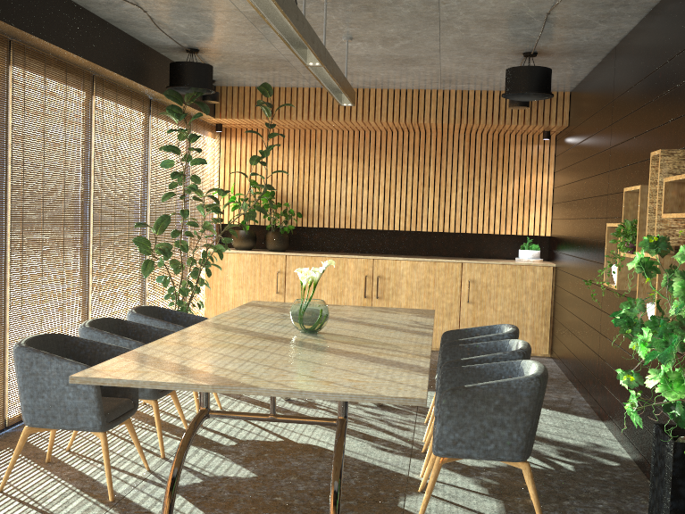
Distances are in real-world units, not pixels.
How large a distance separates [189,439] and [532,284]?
7.21 m

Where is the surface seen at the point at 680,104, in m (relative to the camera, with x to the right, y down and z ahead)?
(2.25, -1.01, 5.28)

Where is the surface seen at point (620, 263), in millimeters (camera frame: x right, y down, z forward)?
(1932, 47, 5503)

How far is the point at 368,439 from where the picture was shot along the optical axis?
6406mm

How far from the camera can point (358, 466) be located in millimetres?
5704

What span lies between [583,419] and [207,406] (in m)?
4.06

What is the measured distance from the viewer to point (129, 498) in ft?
16.1

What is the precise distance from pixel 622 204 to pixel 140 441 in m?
4.47

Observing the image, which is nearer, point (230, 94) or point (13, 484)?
point (13, 484)

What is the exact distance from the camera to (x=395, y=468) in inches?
224

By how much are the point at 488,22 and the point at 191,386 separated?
4352 millimetres

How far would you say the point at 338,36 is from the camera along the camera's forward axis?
7474mm

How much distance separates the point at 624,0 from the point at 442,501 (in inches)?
154

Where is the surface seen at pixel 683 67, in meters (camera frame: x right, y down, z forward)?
(2.26, -1.25, 5.24)

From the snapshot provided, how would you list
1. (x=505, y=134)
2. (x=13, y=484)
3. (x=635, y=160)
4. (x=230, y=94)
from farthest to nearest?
(x=505, y=134) > (x=230, y=94) > (x=635, y=160) > (x=13, y=484)

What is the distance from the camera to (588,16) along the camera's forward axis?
21.2 ft

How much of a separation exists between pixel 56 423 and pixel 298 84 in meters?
6.41

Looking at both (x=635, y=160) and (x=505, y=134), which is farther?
(x=505, y=134)

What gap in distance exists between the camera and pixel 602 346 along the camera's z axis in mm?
7419

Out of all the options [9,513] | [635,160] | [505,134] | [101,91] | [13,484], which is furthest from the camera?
[505,134]

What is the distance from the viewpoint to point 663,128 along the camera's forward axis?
567 centimetres

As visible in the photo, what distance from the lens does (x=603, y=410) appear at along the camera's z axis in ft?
23.8
